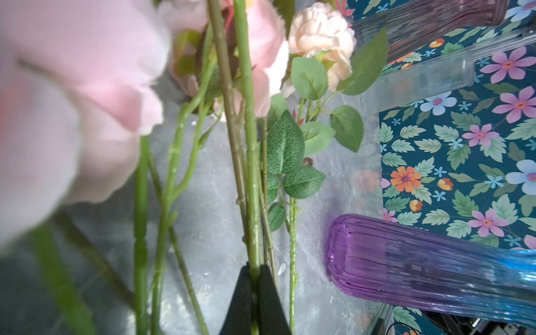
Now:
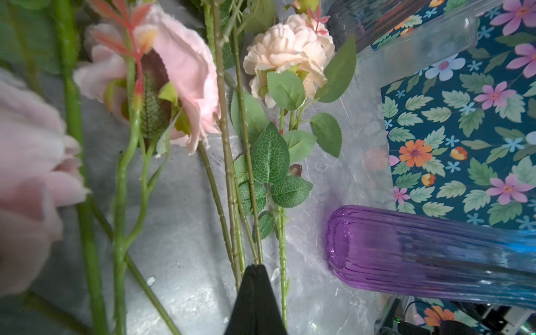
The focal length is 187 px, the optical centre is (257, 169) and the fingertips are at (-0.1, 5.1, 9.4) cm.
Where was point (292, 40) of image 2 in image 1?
[325, 24]
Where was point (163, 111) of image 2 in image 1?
[229, 71]
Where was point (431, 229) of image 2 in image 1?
[428, 241]
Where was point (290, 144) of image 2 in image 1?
[308, 136]
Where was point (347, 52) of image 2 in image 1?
[376, 45]
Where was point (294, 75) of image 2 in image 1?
[319, 64]
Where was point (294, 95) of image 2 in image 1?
[317, 85]
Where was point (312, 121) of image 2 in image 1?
[332, 113]
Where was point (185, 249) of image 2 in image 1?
[207, 224]
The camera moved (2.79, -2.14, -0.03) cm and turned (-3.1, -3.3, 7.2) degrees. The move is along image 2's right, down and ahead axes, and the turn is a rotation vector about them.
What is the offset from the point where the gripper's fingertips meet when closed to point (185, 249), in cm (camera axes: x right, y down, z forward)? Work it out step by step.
Match in image 1: (207, 224)
Lens distortion: small
Corrected for the turn = (207, 224) rotated by (3.1, 3.3, -7.2) degrees = (225, 218)
Shift in x = 225 - 185 = 40 px
Pixels from centre = 225 - 257 = -32 px
Depth = (focal length * move right - pixels from centre * move ahead) / shift = (187 * 2.79 - (-32) * (-0.03)) / 40 = (521.73 - 0.96) / 40 = 520.77 / 40 = 13.0 cm
Right of the camera: about -5.0 cm
Down from the camera: about 5.2 cm
Offset = (right, down, depth) - fingertips = (-5.0, 5.2, 13.0) - (-0.1, 5.1, 9.4) = (-4.9, 0.1, 3.6) cm
Is that point where the fingertips would close? no
